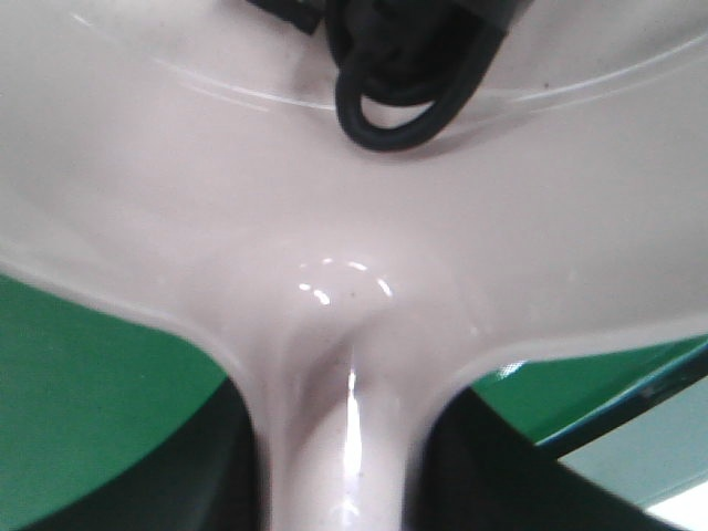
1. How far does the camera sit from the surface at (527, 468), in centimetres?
about 6.9 cm
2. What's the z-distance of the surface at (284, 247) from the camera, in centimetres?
about 11.5 cm
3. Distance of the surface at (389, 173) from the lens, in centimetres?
about 12.0 cm
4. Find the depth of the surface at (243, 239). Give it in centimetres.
about 11.5 cm
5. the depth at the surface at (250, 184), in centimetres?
about 12.0 cm
